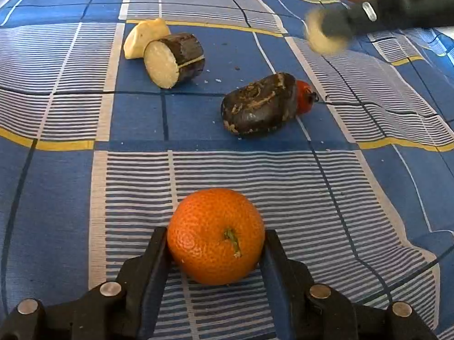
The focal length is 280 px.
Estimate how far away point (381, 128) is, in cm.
21.2
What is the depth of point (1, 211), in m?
0.097
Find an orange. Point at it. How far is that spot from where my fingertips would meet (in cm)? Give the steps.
Where the fingertips would meet: at (213, 236), depth ≈ 13.1 cm
Orange: at (214, 229), depth ≈ 10.0 cm
Ahead = object depth - fingertip depth = 10.0 - 13.1 = -3.1 cm
Right of the fingertips ≈ 0.1 cm
Down from the fingertips ≈ -1.1 cm
Distance = √(ahead² + right² + down²) = √((-3.1)² + 0.1² + (-1.1)²) = 3.3 cm
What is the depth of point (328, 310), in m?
0.066
